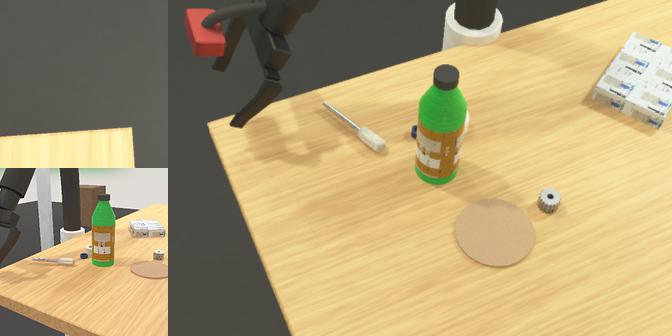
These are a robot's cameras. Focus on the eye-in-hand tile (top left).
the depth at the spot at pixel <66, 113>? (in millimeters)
896 millimeters
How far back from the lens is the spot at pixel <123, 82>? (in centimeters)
89 centimeters
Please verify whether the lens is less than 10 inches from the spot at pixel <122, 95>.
No
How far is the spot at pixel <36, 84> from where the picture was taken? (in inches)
38 inches
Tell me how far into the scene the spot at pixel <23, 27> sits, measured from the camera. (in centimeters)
108 centimeters
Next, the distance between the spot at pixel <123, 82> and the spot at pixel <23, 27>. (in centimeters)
52 centimeters
